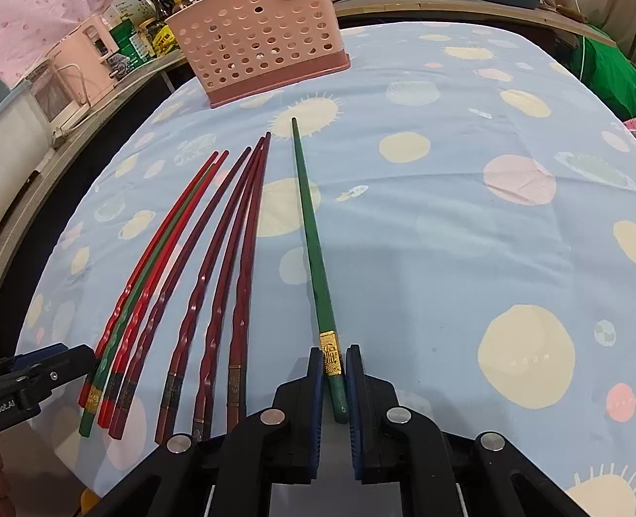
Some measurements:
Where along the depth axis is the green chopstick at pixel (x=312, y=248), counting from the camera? The camera is 161 millimetres from the green chopstick at pixel (x=312, y=248).
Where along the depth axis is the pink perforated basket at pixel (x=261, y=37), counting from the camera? The camera is 270 millimetres from the pink perforated basket at pixel (x=261, y=37).
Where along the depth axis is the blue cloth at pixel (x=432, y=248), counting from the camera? The camera is 143 millimetres from the blue cloth at pixel (x=432, y=248).
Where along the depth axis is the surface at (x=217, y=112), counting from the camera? The camera is 328 millimetres from the surface at (x=217, y=112).
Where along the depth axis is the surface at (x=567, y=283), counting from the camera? The camera is 110 millimetres from the surface at (x=567, y=283).
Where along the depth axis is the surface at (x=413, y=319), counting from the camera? The camera is 126 millimetres from the surface at (x=413, y=319).
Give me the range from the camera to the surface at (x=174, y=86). It's roughly 653 millimetres from the lens.
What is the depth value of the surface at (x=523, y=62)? Its depth is about 249 millimetres.
